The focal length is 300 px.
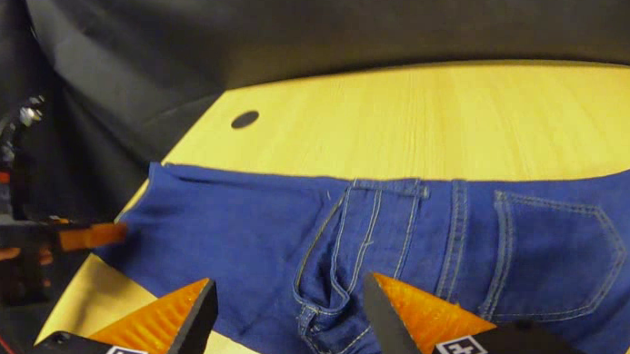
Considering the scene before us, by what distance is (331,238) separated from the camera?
0.244m

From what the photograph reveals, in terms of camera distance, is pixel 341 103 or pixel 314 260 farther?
pixel 341 103

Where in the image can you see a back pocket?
[555,253]

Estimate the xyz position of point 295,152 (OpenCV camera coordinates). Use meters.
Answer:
(-0.027, -0.039, 0.410)

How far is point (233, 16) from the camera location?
0.429 metres

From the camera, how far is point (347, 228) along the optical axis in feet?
0.762

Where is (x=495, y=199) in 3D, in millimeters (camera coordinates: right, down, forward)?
(144, 22, 200)

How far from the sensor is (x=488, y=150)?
0.297 m

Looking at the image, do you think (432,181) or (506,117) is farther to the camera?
(506,117)

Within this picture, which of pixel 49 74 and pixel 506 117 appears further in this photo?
pixel 49 74

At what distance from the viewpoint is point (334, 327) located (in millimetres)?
194

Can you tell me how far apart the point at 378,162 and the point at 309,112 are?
179 mm

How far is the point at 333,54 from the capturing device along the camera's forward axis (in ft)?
1.569

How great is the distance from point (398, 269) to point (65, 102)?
36.86 inches

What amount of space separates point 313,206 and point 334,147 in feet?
0.417

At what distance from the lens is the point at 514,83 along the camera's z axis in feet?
1.157

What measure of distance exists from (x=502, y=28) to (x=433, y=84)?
177 millimetres

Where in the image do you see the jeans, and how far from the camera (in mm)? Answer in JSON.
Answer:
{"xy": [272, 317], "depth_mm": 224}

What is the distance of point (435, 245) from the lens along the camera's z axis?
0.189 metres
